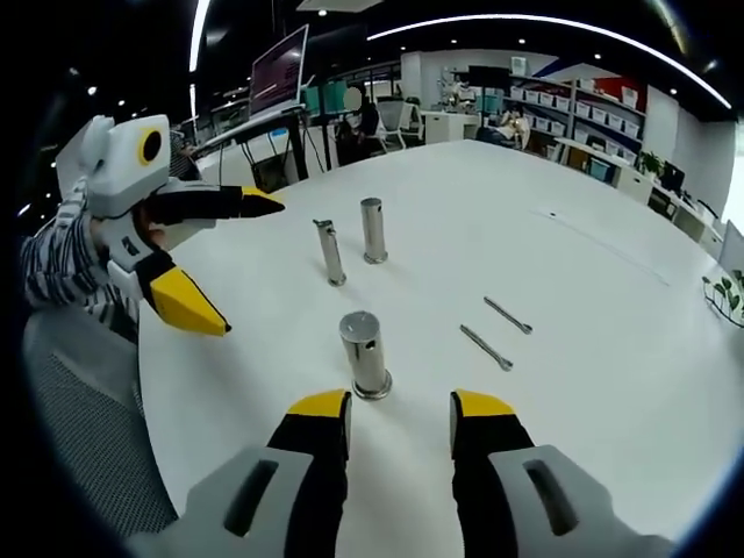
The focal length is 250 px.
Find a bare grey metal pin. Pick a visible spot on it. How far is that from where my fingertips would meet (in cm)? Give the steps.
Where the fingertips would meet: pixel (394, 396), depth ≈ 12.5 cm
Bare grey metal pin: pixel (360, 326), depth ≈ 11.3 cm
Ahead = object depth - fingertip depth = 11.3 - 12.5 = -1.2 cm
Right of the fingertips ≈ -1.6 cm
Down from the fingertips ≈ -4.2 cm
Straight-line distance = √(ahead² + right² + down²) = √((-1.2)² + (-1.6)² + (-4.2)²) = 4.7 cm
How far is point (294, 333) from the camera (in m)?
0.19
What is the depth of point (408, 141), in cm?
320.2
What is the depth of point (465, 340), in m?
0.18
